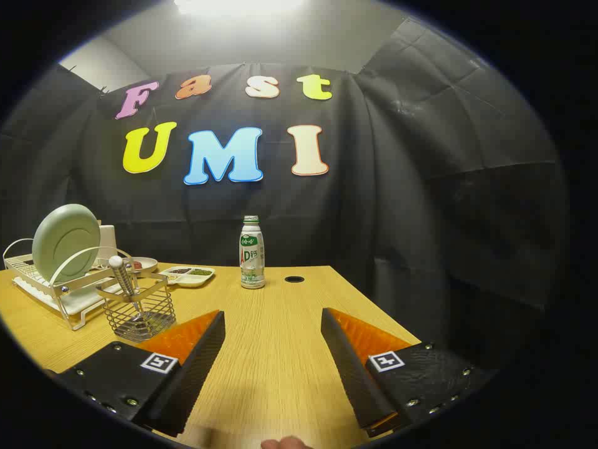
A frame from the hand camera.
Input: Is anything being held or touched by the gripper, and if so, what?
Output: Nothing at the moment
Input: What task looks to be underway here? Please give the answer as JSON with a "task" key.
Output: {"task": "approaching a bottle on a table, possibly to pick it up"}
Input: Is pixel (243, 235) out past 20 centimetres from the camera? (yes/no)
Output: Yes.
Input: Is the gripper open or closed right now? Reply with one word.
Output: Open
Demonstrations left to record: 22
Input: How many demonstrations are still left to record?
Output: 22 demonstrations
